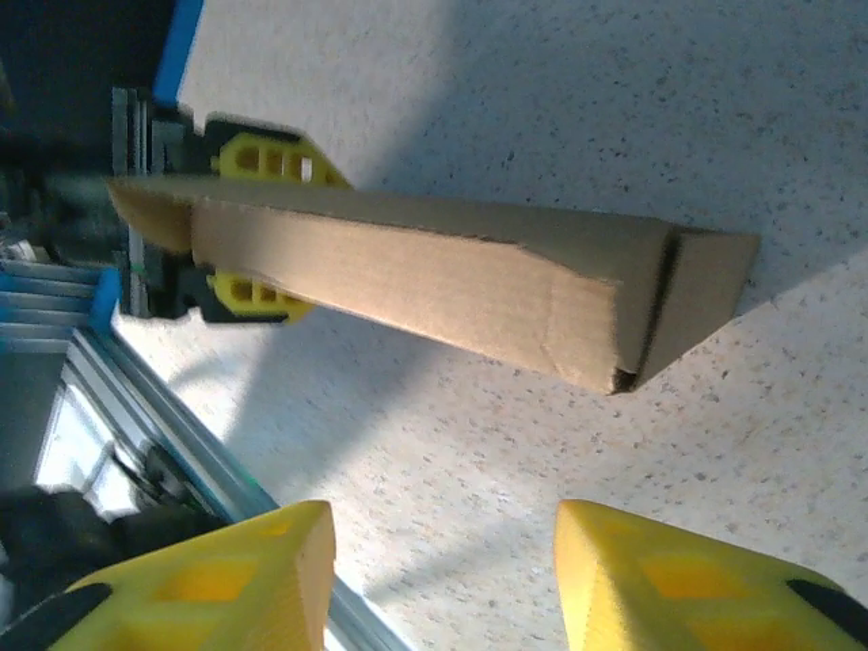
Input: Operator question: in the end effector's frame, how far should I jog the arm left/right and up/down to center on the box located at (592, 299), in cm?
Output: You'd move 3.3 cm to the right and 2.6 cm up.
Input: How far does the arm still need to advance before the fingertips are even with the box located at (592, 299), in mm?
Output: Roughly 41 mm ahead of the tips.
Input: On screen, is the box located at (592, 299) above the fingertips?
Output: Yes.
